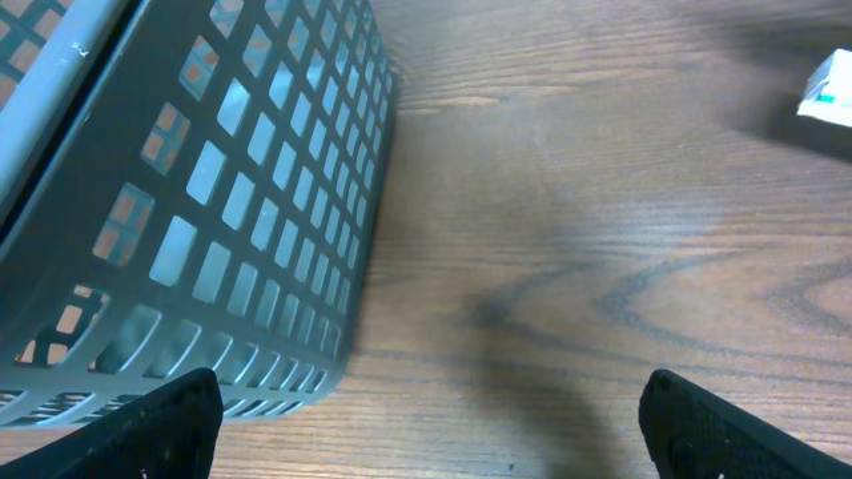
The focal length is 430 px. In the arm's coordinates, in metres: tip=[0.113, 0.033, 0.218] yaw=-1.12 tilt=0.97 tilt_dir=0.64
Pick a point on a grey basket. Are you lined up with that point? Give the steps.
Grey basket: at (191, 200)
Where the gripper would land if lowered straight down: (516, 444)
Offset right in the image: about -0.098 m
Offset up in the image: about 0.075 m
Image right, in the arm's axes = (cos(yaw), sin(yaw)) = (cos(-1.12), sin(-1.12)) = (0.436, -0.900)
Image up, in the arm's axes = (-sin(yaw), cos(yaw)) = (0.900, 0.436)
Move = offset right * image right + offset up * image up = -0.098 * (0.436, -0.900) + 0.075 * (0.900, 0.436) = (0.025, 0.121) m
Target = tip + move = (0.113, 0.033) + (0.025, 0.121) = (0.138, 0.154) m
Distance to move = sqrt(0.025^2 + 0.121^2) = 0.124 m
Lined up (within 0.02 m)? 0.124 >= 0.02, so no
